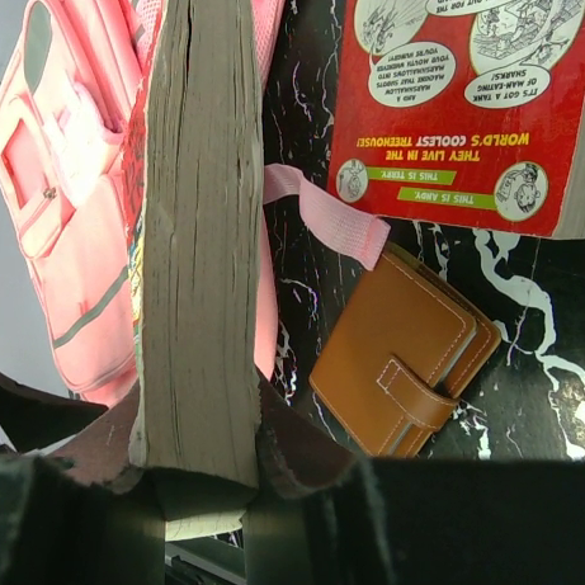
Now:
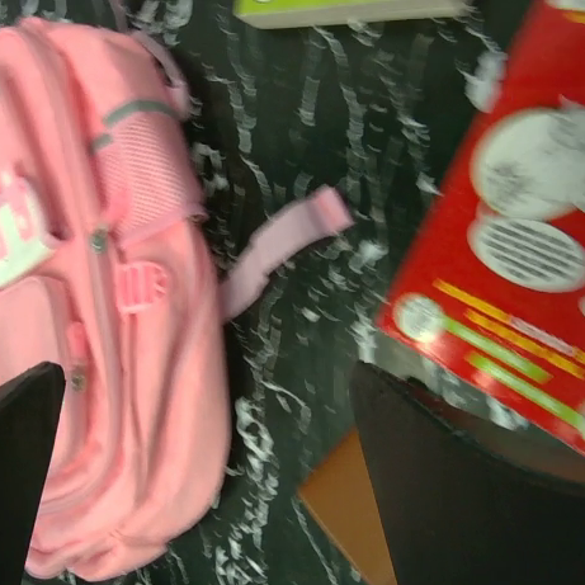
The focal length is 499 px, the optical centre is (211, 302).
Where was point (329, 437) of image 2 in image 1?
[335, 318]
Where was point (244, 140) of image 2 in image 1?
hidden
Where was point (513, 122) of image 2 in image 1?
out of view
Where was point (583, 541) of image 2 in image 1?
on the gripper
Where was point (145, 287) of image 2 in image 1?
hidden
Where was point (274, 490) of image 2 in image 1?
[294, 385]
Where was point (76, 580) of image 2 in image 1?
hidden
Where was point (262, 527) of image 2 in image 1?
hidden
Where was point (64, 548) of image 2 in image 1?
hidden
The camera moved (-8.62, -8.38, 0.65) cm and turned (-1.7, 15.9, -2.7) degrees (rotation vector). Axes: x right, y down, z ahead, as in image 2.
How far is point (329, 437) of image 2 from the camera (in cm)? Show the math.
Match in image 1: (335, 318)
Lens distortion: small
Corrected for the turn = (335, 318) rotated by (1.7, -15.9, 2.7) degrees = (194, 305)
Shift in x = 194 - 329 = -135 px
Pixels from centre = 194 - 211 = -17 px
Depth = (focal length × move right - pixels from centre × move ahead) / shift = (499 × (-8.62) - (-17) × 0.65) / (-135) = (-4301.38 - (-11.05)) / (-135) = -4290.33 / (-135) = 31.8 cm
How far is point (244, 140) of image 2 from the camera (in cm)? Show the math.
Match in image 1: hidden, so can't triangulate
Depth ≈ 34.1 cm
